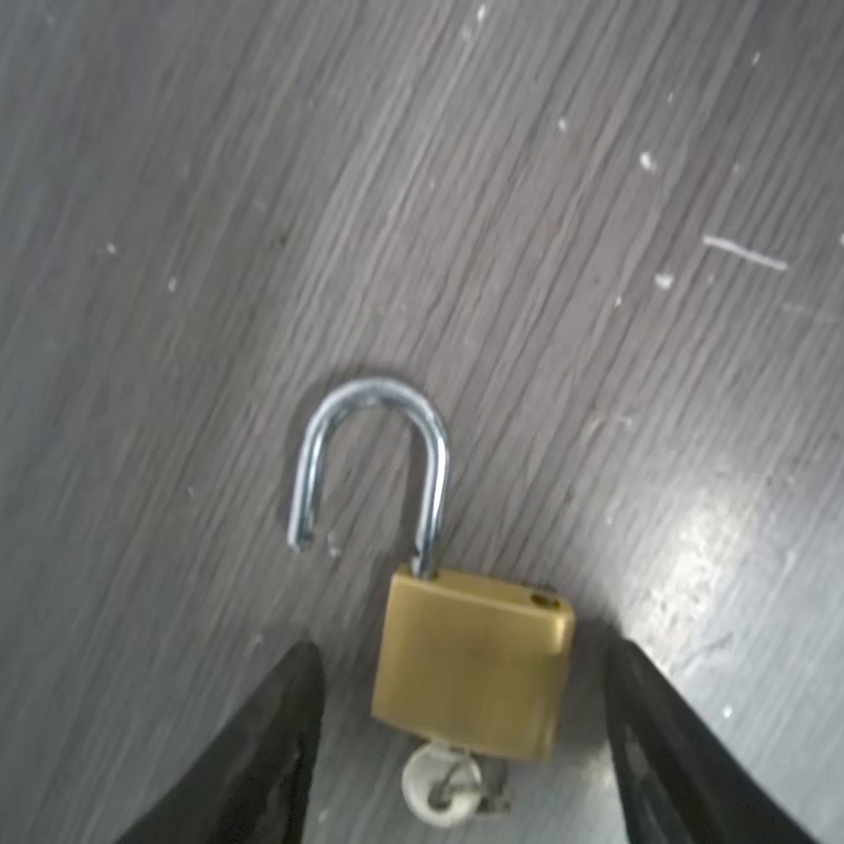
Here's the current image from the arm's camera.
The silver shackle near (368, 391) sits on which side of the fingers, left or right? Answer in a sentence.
Relative to the gripper, the silver shackle near (368, 391) is on the left.
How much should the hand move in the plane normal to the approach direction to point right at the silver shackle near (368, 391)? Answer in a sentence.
In the gripper's frame, pointing the fingers straight at the silver shackle near (368, 391) calls for a shift of 1.7 cm to the left and 4.7 cm up.
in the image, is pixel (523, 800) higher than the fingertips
No.
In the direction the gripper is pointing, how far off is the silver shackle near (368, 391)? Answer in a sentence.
The gripper's remaining advance to be level with the silver shackle near (368, 391) is 2.5 cm.
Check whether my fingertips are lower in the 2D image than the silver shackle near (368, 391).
Yes.
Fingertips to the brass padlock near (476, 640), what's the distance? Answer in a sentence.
The brass padlock near (476, 640) is located 1.3 cm from the end effector's fingertips.
